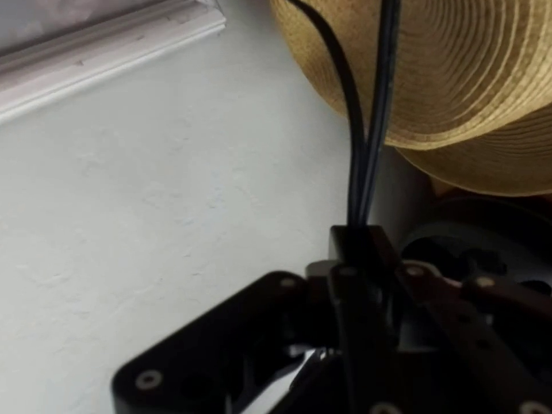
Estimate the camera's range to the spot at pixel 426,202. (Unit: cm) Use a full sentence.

Seen from the camera, the spot at pixel 426,202 lies at a depth of 45.1 centimeters.

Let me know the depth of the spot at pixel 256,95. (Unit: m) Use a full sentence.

The z-distance from the camera to the spot at pixel 256,95 is 0.327 meters.

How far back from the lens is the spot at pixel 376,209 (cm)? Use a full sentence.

Measured from the camera, the spot at pixel 376,209 is 41.5 centimeters away.

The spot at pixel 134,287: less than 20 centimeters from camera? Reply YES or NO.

NO

